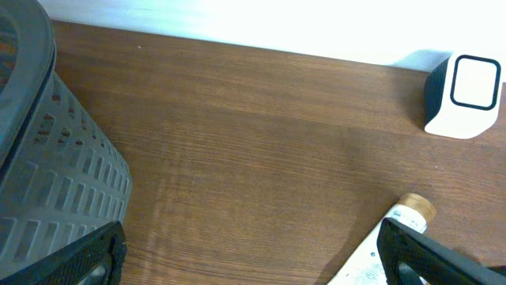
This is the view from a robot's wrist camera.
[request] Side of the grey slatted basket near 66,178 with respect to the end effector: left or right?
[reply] left
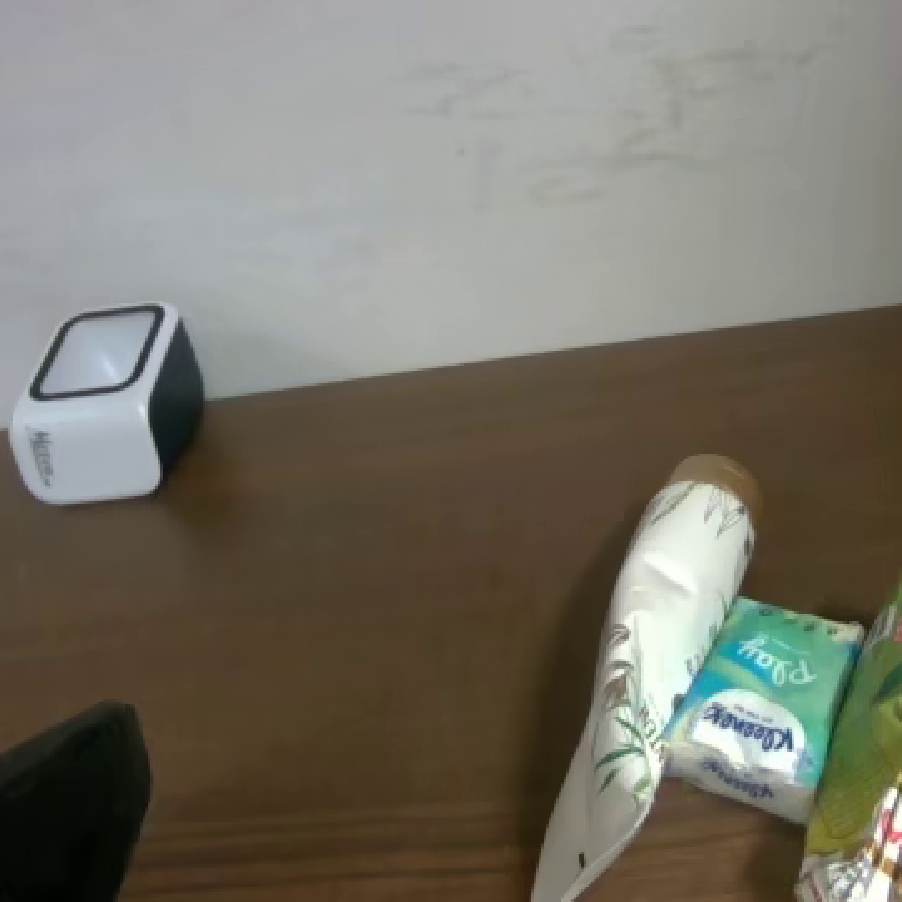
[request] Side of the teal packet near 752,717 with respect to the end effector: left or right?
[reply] right
